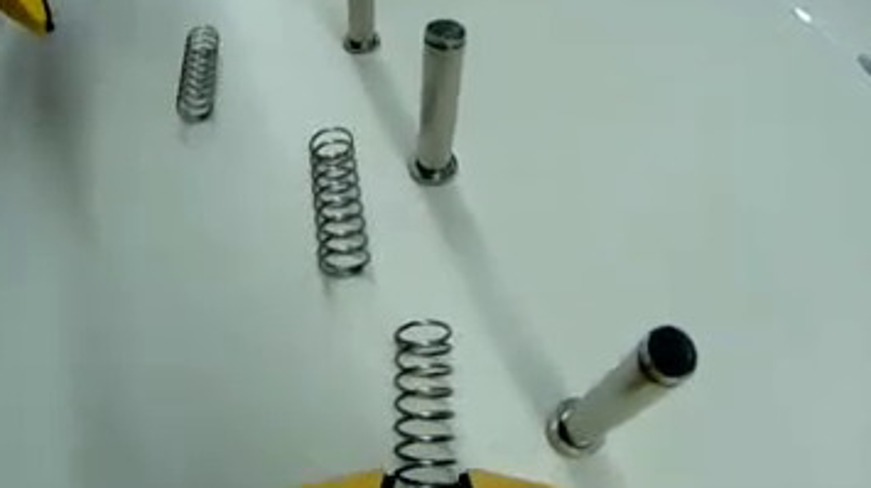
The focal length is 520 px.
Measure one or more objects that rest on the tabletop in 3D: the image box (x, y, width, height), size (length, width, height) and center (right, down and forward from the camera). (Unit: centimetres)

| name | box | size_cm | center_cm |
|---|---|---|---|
| silver metal rod | [547, 326, 150, 133] | [1.3, 1.1, 5.7] | [3.9, 3.6, 10.7] |
| silver metal rod | [410, 20, 56, 164] | [1.2, 1.0, 5.8] | [0.1, -3.9, 15.3] |

